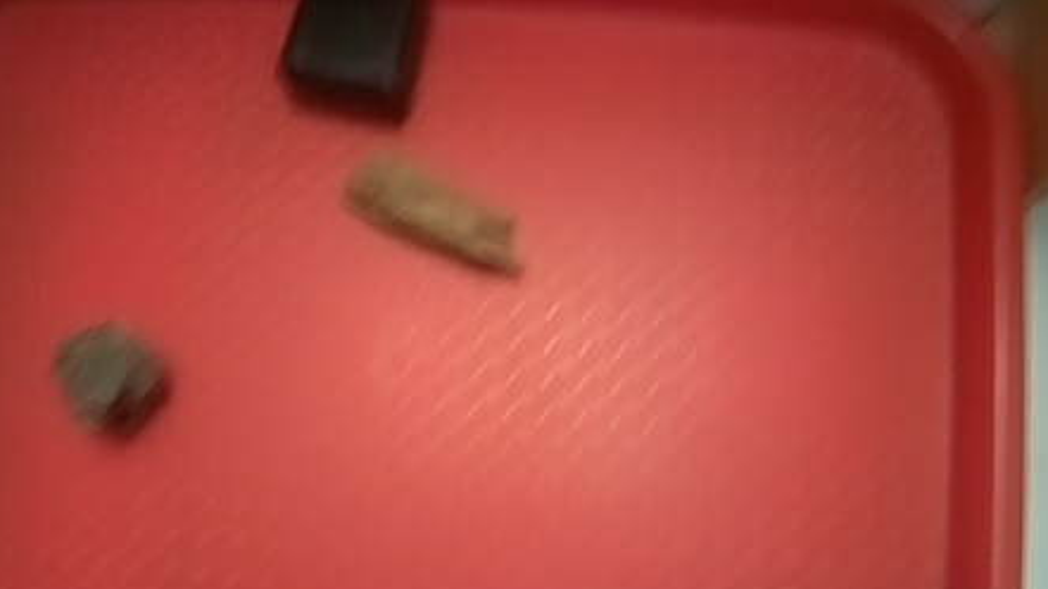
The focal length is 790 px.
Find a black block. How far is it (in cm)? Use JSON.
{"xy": [357, 39], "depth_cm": 26.6}
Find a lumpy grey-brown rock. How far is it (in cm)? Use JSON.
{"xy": [110, 374], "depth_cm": 24.9}
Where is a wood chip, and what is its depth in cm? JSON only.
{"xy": [431, 219], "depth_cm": 26.9}
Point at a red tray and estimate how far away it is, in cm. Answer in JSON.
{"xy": [745, 423], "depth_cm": 26.1}
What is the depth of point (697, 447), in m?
0.261
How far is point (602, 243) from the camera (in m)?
0.271
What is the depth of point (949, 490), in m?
0.255
